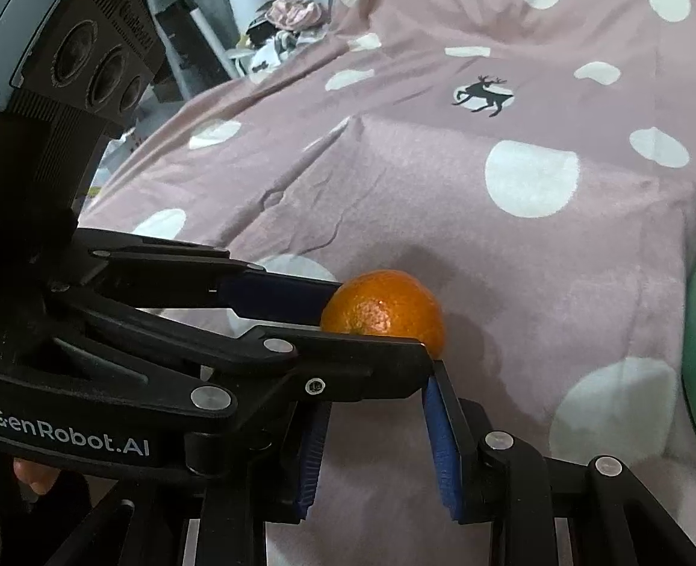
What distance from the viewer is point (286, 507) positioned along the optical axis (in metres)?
0.066

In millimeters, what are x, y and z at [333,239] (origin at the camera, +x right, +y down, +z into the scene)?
(-10, -30, 257)

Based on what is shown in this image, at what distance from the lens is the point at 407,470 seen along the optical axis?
149 millimetres

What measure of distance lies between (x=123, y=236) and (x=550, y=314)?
8.36 inches

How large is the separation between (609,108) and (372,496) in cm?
42.6

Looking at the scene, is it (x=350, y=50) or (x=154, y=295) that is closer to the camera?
(x=154, y=295)

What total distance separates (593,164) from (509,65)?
0.976 feet

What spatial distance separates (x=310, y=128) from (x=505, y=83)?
239 mm

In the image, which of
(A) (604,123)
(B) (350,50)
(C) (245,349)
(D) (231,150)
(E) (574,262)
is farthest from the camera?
(B) (350,50)

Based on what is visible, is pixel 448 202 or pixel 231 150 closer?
pixel 448 202

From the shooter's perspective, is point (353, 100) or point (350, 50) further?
point (350, 50)

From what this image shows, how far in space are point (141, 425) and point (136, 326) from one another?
29 mm

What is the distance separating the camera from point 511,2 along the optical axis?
0.402 metres

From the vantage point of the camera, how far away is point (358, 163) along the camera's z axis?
293 millimetres

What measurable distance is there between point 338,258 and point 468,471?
18.8 centimetres

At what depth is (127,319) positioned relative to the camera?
0.074m

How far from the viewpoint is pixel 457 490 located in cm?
6.9

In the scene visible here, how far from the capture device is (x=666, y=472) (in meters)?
0.083

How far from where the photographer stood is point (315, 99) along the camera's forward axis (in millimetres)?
422

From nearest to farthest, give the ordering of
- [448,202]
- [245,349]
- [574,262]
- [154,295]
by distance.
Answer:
[245,349]
[154,295]
[574,262]
[448,202]

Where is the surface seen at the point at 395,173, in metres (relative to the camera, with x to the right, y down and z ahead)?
(0.037, -0.087, 0.283)

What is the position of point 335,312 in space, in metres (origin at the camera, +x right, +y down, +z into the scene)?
(-0.004, 0.010, 0.128)

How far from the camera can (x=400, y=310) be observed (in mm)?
118
